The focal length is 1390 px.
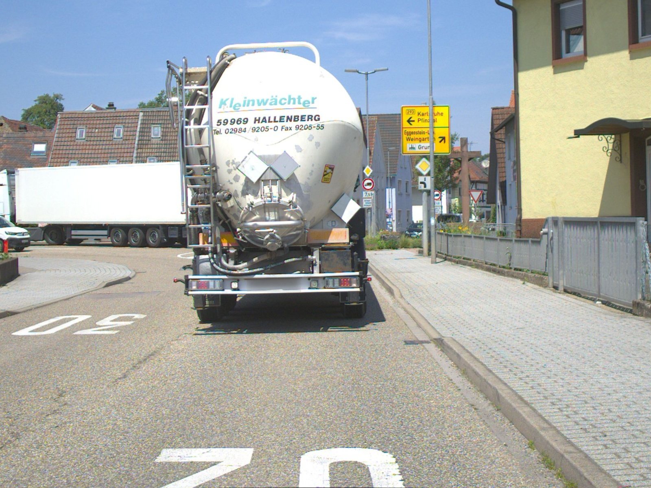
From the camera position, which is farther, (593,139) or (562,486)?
(593,139)

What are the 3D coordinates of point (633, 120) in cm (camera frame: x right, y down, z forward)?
(675, -270, 3063)

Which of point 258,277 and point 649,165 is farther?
point 649,165

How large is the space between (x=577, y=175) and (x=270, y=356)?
1840 cm

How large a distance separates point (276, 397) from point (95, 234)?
5884 cm

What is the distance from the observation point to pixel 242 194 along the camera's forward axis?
17983 mm

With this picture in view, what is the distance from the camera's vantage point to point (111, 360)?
50.9 ft

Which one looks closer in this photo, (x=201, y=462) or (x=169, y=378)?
(x=201, y=462)

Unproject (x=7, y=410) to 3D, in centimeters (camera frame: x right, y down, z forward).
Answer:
(-256, 133, 1120)

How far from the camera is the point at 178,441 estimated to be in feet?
31.4

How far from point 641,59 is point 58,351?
17815 mm

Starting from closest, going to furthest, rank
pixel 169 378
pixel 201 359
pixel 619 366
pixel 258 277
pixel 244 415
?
1. pixel 244 415
2. pixel 619 366
3. pixel 169 378
4. pixel 201 359
5. pixel 258 277

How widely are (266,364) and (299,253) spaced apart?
615cm

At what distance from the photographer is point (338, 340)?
17470mm

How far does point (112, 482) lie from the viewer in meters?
8.08

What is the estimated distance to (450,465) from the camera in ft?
28.1

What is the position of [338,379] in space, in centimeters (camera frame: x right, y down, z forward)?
(12, 128, 1320)

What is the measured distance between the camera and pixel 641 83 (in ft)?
99.6

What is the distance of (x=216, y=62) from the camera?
1820 centimetres

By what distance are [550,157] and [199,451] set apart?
2544 cm

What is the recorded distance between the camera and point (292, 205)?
1775 cm

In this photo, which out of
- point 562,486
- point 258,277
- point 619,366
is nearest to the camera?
point 562,486

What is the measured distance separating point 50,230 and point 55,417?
6240cm
